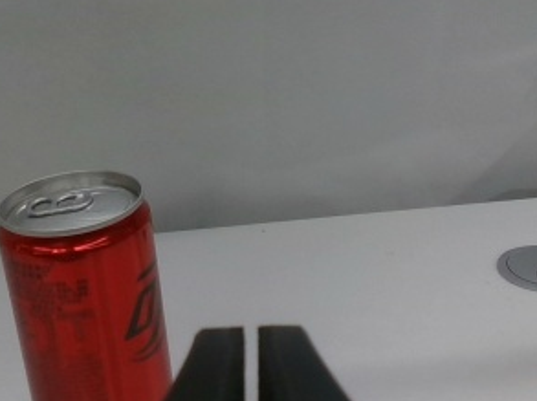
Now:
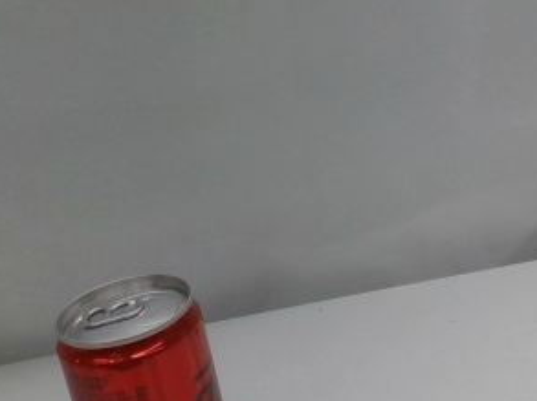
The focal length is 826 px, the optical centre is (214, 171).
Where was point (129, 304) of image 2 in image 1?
[76, 197]
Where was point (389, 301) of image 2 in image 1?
[332, 229]
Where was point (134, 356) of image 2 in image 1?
[78, 248]
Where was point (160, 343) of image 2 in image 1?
[106, 238]
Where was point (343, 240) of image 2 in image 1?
[294, 165]
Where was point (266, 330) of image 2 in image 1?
[208, 246]
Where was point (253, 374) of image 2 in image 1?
[191, 287]
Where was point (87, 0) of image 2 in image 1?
out of view
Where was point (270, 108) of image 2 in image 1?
[236, 22]
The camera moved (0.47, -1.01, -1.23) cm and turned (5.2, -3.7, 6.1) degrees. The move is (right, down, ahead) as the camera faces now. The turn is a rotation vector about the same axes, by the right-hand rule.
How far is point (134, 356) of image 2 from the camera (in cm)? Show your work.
In image 1: (78, 248)
Lens distortion: small
Corrected for the turn = (78, 248) rotated by (-5.2, 3.7, -6.1) degrees = (144, 335)
Disparity in y = 335 - 356 = -21 px
Pixels from centre = 335 - 171 = 164 px
Depth = (focal length * move down - pixels from centre * move ahead) / disparity = (826 * (-1.01) - 164 * (-1.23)) / (-21) = (-834.26 - (-201.72)) / (-21) = -632.54 / (-21) = 30.1 cm
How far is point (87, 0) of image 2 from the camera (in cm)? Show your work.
In image 1: out of view, so can't triangulate
Estimated depth ~ 56.4 cm
